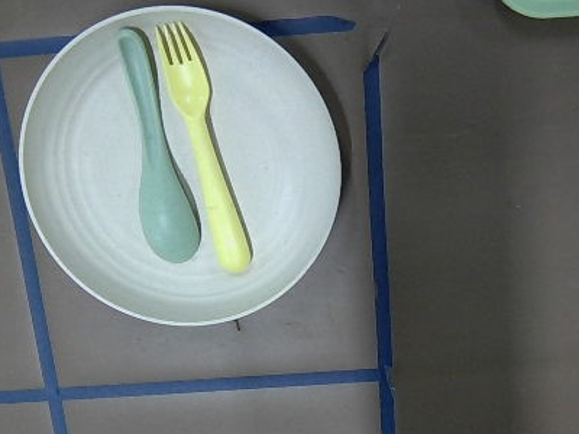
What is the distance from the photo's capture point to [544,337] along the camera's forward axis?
0.462m

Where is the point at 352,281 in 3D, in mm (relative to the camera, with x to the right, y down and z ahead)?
(44, 45, 467)

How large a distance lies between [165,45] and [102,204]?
0.375 feet

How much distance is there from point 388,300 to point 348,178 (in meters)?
0.090

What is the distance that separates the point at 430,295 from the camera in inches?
18.23

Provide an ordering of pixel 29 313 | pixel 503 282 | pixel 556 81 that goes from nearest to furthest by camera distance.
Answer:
pixel 556 81, pixel 503 282, pixel 29 313

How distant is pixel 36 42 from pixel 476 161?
294 millimetres

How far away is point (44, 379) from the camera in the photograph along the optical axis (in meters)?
0.502

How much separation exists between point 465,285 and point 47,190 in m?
0.285

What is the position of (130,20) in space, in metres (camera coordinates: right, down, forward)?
(-0.094, -0.117, 0.420)

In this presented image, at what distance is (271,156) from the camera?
44.8cm

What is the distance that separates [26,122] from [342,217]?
8.13 inches

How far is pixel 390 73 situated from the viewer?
434 mm

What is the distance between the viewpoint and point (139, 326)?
0.489 metres

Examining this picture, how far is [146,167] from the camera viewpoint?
1.469ft

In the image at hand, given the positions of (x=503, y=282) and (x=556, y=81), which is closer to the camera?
(x=556, y=81)

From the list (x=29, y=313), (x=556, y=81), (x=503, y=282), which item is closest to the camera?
(x=556, y=81)

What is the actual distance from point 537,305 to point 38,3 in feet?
1.258

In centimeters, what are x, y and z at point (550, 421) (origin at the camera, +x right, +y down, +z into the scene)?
(19.0, 14.9, 47.5)

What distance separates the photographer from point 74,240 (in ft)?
1.510

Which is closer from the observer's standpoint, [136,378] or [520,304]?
[520,304]

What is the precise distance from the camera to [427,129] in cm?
43.9

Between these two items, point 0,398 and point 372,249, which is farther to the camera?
point 0,398
